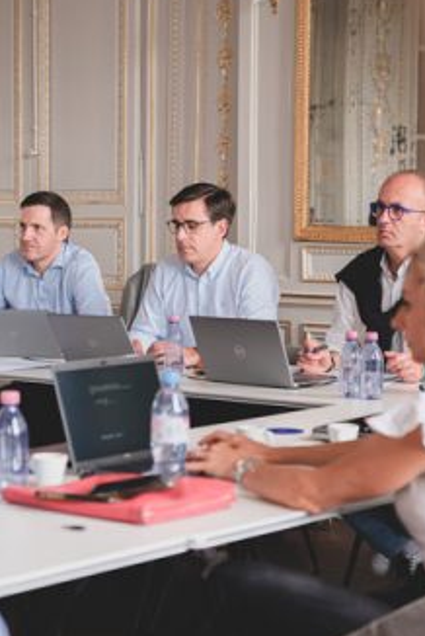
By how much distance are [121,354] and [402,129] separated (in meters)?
1.65

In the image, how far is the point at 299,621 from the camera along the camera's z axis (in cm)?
258

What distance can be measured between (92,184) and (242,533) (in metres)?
4.51

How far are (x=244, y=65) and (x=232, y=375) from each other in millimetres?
2196

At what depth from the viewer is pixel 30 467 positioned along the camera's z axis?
300 centimetres

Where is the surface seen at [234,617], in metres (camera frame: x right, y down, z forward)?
(0.04, 0.56, 2.63)

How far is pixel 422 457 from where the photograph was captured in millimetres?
2544

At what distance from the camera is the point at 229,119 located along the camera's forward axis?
6441mm

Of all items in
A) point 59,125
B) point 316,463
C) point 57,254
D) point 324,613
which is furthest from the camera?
point 59,125

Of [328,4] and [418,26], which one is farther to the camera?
[328,4]

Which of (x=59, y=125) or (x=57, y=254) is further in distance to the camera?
(x=59, y=125)

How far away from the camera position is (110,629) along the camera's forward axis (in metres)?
4.37

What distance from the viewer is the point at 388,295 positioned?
4.95m

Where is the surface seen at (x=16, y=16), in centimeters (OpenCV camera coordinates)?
(-98, -151, 718)

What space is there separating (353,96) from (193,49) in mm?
902

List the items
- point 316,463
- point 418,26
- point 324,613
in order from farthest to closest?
point 316,463
point 324,613
point 418,26

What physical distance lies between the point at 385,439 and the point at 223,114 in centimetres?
398

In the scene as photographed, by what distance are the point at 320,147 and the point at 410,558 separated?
2.46 m

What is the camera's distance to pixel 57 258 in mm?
5844

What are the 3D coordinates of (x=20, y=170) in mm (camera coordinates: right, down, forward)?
(-973, -745, 7217)

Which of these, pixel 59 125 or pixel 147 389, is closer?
pixel 147 389

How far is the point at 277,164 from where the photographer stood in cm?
629

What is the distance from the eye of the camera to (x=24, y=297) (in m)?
5.90
